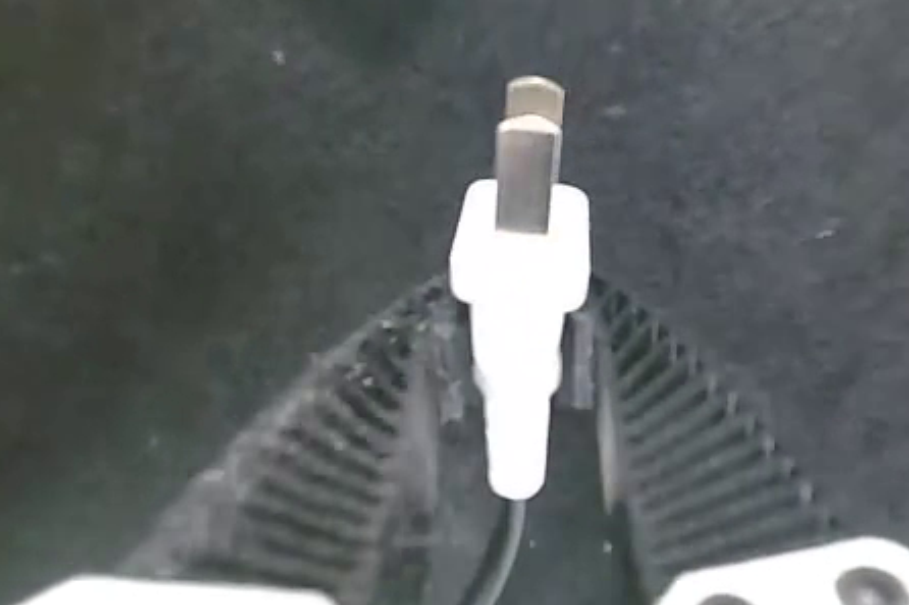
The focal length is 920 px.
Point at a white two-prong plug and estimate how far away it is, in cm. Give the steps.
Pixel: (520, 251)
Edge pixels: (453, 288), (587, 288)
Apparent size = 587 − 453 = 134 px
True size ≈ 1.7 cm
Depth = focal length × true size / apparent size = 920 × 1.7 / 134 = 11.7 cm
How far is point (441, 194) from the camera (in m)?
0.130
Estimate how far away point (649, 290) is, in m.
0.136
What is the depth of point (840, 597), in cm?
7.3
